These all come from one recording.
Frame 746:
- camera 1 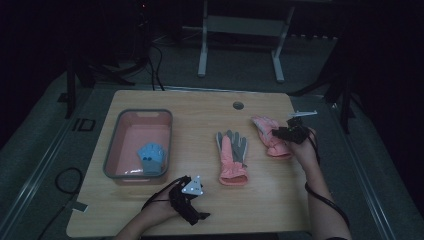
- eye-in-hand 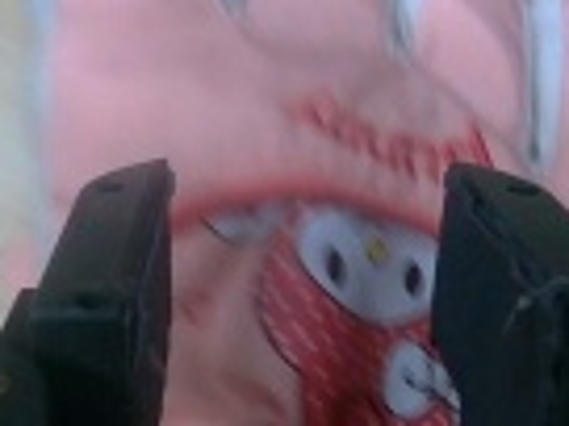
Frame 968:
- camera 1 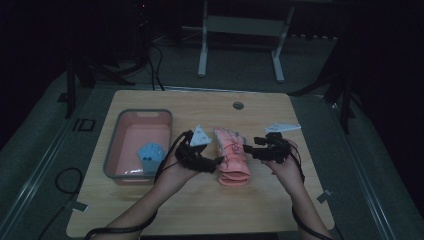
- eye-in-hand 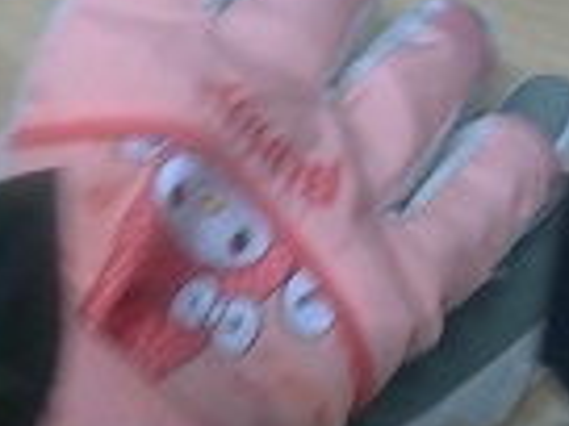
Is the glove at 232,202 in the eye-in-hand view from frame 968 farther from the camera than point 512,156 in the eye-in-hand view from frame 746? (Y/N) Y
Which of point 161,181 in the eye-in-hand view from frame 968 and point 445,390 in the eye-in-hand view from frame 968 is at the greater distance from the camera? point 445,390 in the eye-in-hand view from frame 968
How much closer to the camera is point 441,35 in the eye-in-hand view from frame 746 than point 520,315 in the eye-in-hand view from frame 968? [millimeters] 64 mm
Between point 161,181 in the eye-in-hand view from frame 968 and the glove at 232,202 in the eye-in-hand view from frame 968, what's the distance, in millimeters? 16 mm
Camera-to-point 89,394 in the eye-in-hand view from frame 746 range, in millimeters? 72 mm
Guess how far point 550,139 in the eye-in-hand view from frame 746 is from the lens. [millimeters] 143 mm
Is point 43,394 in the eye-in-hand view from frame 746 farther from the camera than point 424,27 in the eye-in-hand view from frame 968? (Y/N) N
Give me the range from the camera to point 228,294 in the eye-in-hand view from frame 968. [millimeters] 162 mm
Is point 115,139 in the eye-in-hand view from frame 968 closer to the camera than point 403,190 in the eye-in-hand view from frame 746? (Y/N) N
